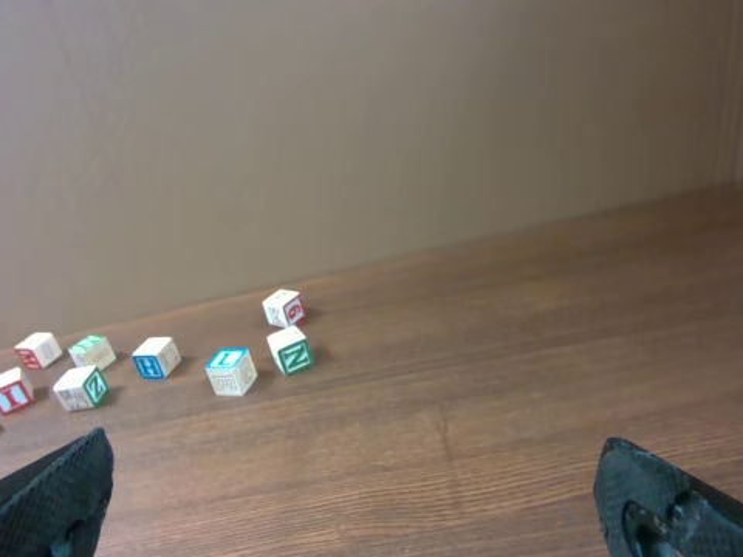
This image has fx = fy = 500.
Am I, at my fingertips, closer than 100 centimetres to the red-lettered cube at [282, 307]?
yep
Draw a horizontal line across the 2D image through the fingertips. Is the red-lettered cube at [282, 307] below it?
nope
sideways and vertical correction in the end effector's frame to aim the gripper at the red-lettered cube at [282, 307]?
7.7 centimetres to the left, 17.4 centimetres down
